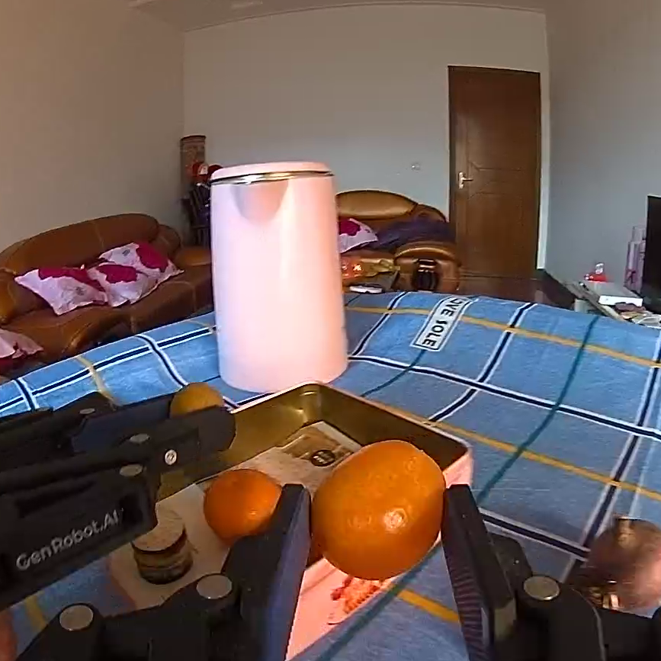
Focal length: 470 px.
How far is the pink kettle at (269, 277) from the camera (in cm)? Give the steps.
Real size ≈ 12.5 cm
Edge pixels: (213, 282), (340, 272)
Size in pixels = sqrt((340 - 213)^2 + (282 - 272)^2) = 127 px
Depth = focal length * real size / size in pixels = 470 * 12.5 / 127 = 46.3 cm
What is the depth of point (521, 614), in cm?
7.0
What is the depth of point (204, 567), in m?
0.235
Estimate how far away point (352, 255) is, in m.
3.247
